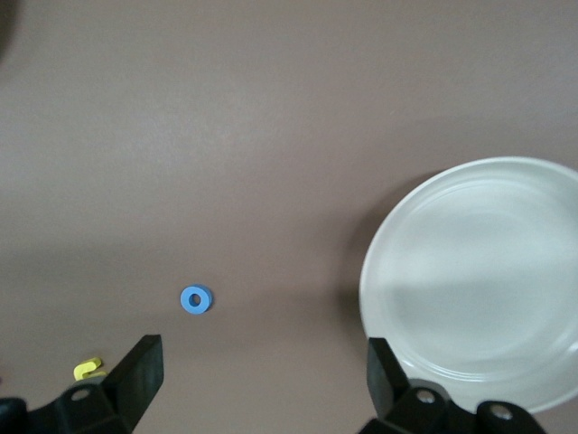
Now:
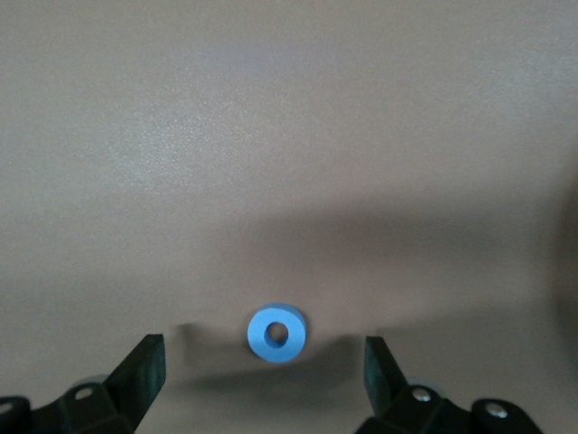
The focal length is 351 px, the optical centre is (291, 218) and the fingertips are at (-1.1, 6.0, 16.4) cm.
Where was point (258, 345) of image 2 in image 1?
[185, 304]
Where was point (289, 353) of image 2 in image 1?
[200, 310]
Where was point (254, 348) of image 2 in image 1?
[183, 305]
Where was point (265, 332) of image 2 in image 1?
[189, 298]
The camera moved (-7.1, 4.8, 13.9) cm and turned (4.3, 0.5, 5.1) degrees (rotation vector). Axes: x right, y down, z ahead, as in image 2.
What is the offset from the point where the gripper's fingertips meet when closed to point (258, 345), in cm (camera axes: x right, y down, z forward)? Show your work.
In image 1: (185, 304)
Lens distortion: small
With the camera's turn undone = (185, 304) rotated by (-4.3, -0.5, -5.1) degrees = (189, 342)
Shift in x = 189 - 258 = -69 px
Pixels from centre = 189 - 291 = -102 px
Depth = (focal length × move right - pixels from centre × move ahead) / shift = (351 × (-7.1) - (-102) × 13.9) / (-69) = (-2492.1 - (-1417.8)) / (-69) = -1074.3 / (-69) = 15.6 cm
Right of the camera = (x - centre x) × depth / focal length = (258 - 291) × 15.6 / 351 = -1.5 cm
Down from the camera = (y - centre y) × depth / focal length = (345 - 218) × 15.6 / 351 = 5.6 cm
From the fingertips = (right, down, depth) - fingertips = (-1.5, 5.6, 15.6) - (-1.1, 6.0, 16.4) = (-0.4, -0.4, -0.8) cm
Between the fingers? yes
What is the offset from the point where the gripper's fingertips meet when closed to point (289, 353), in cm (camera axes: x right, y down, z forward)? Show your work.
In image 1: (200, 310)
Lens distortion: small
With the camera's turn undone = (200, 310) rotated by (-4.3, -0.5, -5.1) degrees = (204, 347)
Shift in x = 204 - 289 = -85 px
Pixels from centre = 204 - 291 = -87 px
Depth = (focal length × move right - pixels from centre × move ahead) / shift = (351 × (-7.1) - (-87) × 13.9) / (-85) = (-2492.1 - (-1209.3)) / (-85) = -1282.8 / (-85) = 15.1 cm
Right of the camera = (x - centre x) × depth / focal length = (289 - 291) × 15.1 / 351 = -0.1 cm
Down from the camera = (y - centre y) × depth / focal length = (353 - 218) × 15.1 / 351 = 5.8 cm
From the fingertips = (right, down, depth) - fingertips = (-0.1, 5.8, 15.1) - (-1.1, 6.0, 16.4) = (1.0, -0.2, -1.3) cm
Between the fingers? yes
